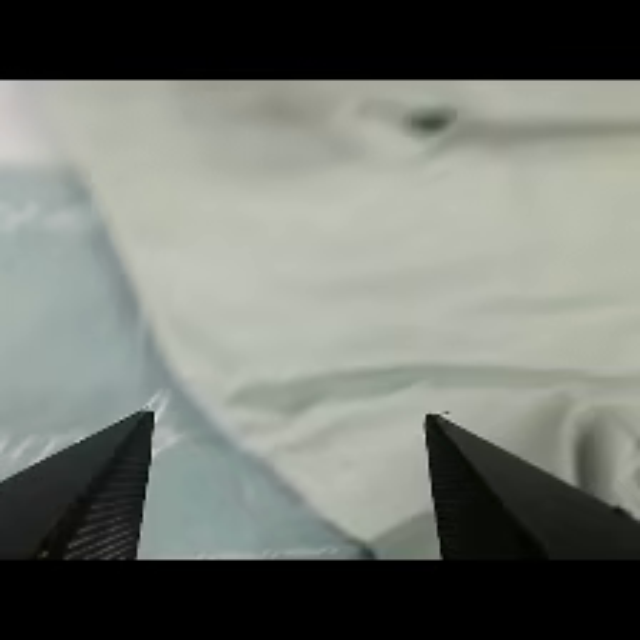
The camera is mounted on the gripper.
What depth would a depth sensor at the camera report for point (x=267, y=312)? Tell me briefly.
Approximately 0.258 m.
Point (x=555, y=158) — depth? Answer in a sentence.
Point (x=555, y=158) sits about 0.227 m away.
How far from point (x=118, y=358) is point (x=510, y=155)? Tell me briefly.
~0.159 m
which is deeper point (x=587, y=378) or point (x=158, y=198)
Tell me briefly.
point (x=587, y=378)
